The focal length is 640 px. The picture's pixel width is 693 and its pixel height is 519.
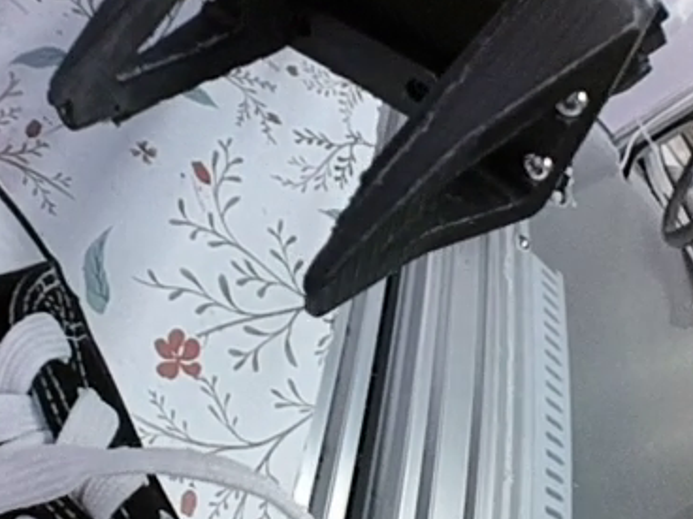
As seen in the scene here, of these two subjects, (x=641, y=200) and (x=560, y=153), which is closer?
(x=560, y=153)

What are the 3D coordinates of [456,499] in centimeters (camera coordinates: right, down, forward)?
(4.8, 10.4, 26.4)

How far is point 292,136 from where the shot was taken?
301 millimetres

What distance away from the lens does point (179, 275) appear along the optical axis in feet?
0.726

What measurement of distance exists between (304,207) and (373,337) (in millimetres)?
65

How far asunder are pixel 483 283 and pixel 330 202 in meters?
0.109

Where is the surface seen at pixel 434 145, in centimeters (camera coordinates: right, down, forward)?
(1.4, -1.8, 10.1)

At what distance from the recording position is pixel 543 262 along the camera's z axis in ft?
1.377

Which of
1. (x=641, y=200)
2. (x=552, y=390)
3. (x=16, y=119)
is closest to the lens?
(x=16, y=119)

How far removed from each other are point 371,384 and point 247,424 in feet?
0.220

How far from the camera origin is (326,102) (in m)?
0.334

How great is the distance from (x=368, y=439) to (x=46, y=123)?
0.171m

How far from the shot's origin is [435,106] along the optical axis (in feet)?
0.335

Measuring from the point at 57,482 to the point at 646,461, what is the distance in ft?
1.355

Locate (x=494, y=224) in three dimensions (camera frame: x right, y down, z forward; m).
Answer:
(0.034, -0.008, 0.144)

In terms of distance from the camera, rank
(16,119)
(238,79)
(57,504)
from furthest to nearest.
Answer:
(238,79) > (16,119) > (57,504)

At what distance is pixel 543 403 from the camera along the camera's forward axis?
343mm

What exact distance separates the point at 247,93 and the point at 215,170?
0.056 metres

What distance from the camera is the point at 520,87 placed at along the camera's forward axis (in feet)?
0.334

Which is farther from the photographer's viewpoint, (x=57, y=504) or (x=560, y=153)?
(x=560, y=153)

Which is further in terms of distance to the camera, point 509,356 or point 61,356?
point 509,356

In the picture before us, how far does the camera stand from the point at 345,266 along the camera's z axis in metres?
0.101

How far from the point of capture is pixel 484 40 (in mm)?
104
